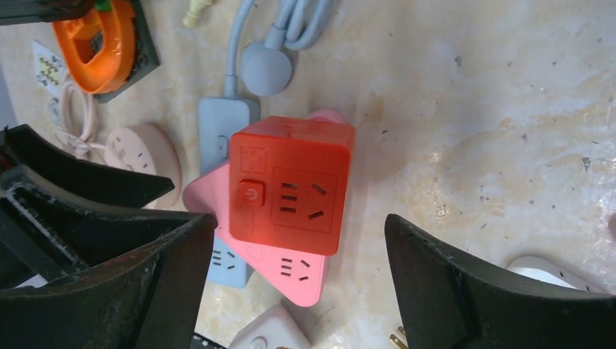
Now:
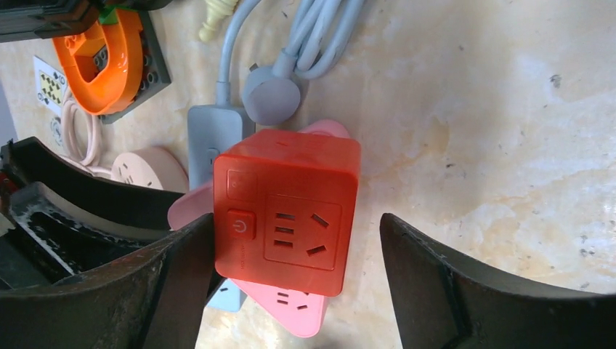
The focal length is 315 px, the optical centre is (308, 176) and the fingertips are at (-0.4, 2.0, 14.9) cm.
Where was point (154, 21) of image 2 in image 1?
[145, 9]
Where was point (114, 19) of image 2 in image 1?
[109, 6]
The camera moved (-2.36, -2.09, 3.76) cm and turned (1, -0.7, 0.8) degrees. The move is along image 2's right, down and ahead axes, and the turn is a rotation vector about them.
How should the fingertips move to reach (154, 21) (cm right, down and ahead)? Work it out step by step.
Same point in image 1: (145, 9)
Lens distortion: small
Without the rotation = (145, 9) rotated by (-1, 0.7, -0.8) degrees = (149, 19)
Parallax in x = 149 − 154 = -5 px, too small to triangulate
Estimated depth ≈ 27.7 cm
Right of the camera ≈ -13.7 cm
Down from the camera ≈ -13.8 cm
From the fingertips = (right, down, depth) − fingertips = (-13.7, -13.8, 27.7) − (-0.4, 2.0, 14.9) = (-13.3, -15.8, 12.8) cm
If I closed now, would that point be between the fingertips? no
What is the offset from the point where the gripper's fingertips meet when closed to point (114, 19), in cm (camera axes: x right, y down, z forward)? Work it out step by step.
Same point in image 1: (109, 6)
Lens distortion: small
Without the rotation = (109, 6) rotated by (-1, 0.7, -0.8) degrees = (114, 17)
Parallax in y = 17 − 19 = -2 px, too small to triangulate
Estimated depth ≈ 26.2 cm
Right of the camera ≈ -16.4 cm
Down from the camera ≈ -13.3 cm
From the fingertips = (right, down, depth) − fingertips = (-16.4, -13.3, 26.2) − (-0.4, 2.0, 14.9) = (-16.0, -15.3, 11.3) cm
If I closed now, would that point be between the fingertips? no
